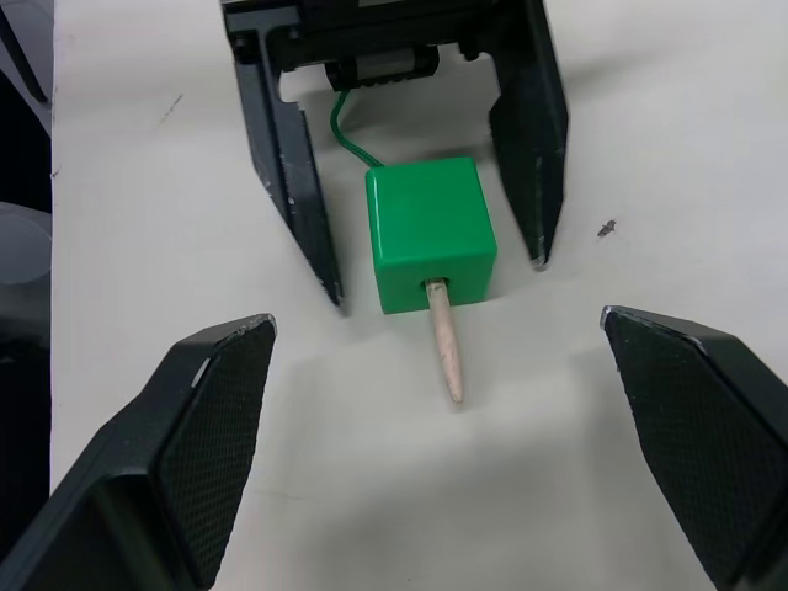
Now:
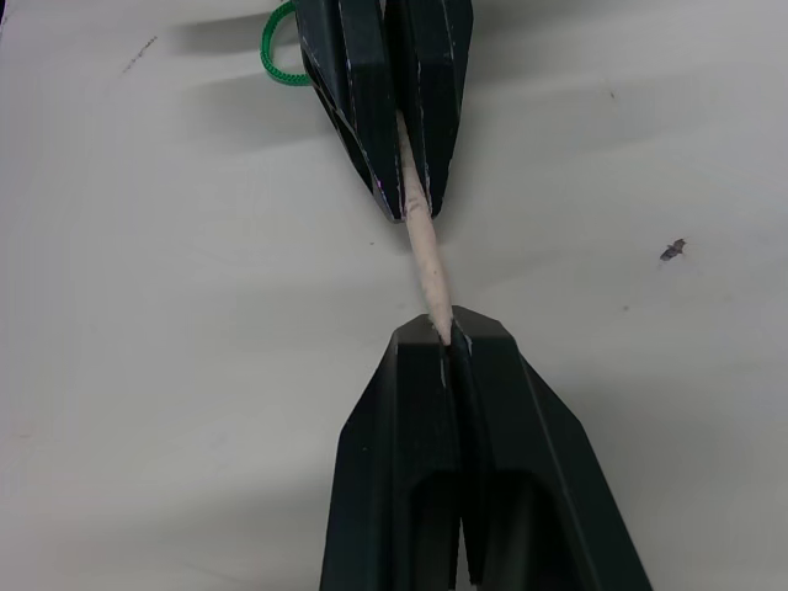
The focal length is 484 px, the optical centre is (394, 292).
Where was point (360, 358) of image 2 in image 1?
[375, 330]
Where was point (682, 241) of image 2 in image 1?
[613, 222]
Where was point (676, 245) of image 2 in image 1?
[609, 225]
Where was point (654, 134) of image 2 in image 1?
[587, 143]
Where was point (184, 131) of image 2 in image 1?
[214, 168]
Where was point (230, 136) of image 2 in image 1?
[253, 170]
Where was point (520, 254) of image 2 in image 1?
hidden
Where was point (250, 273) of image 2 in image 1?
[281, 275]
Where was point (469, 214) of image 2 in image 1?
hidden
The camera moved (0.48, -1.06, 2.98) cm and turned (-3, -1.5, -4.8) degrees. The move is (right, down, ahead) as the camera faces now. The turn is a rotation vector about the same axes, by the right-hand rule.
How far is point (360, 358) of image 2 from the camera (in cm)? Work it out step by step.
Match in image 1: (375, 330)
Lens distortion: small
Without the rotation = (375, 330) rotated by (3, 1.5, 4.8) degrees = (386, 303)
Parallax in y = 303 − 358 = -55 px
Pixels from centre = 303 − 292 = 11 px
Depth = (focal length × move down − pixels from centre × move ahead) / parallax = (484 × (-1.06) − 11 × 2.98) / (-55) = (-513.04 − 32.78) / (-55) = -545.82 / (-55) = 9.9 cm
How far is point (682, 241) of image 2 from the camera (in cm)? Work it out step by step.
Match in image 1: (613, 222)
Lens distortion: small
Without the rotation = (613, 222) rotated by (3, 1.5, 4.8) degrees = (637, 214)
Parallax in x = 637 − 682 = -45 px
Pixels from centre = 637 − 394 = 243 px
Depth = (focal length × move right − pixels from centre × move ahead) / parallax = (484 × 0.48 − 243 × 2.98) / (-45) = (232.32 − 724.14) / (-45) = -491.82 / (-45) = 10.9 cm
